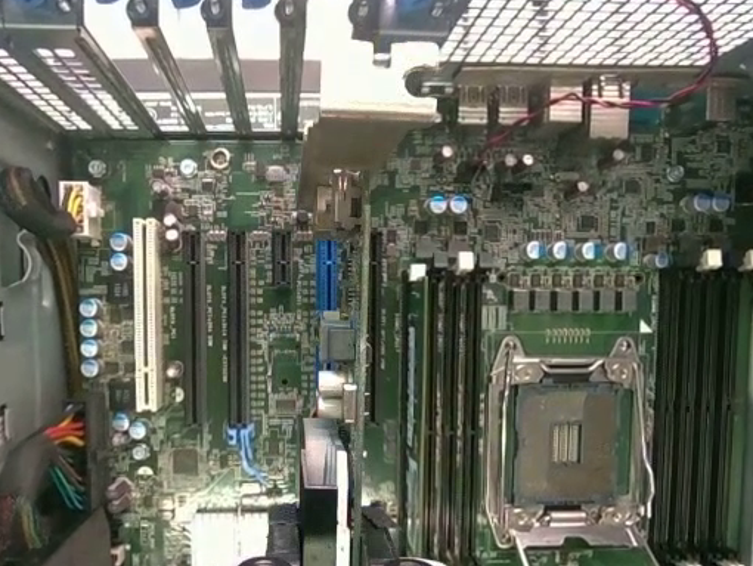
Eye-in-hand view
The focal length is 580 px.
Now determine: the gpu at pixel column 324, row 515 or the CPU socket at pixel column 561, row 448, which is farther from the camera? CPU socket
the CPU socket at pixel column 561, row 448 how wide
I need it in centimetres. 8.0
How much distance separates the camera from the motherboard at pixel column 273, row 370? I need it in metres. 0.274
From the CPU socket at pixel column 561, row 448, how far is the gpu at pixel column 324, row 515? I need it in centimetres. 19.2
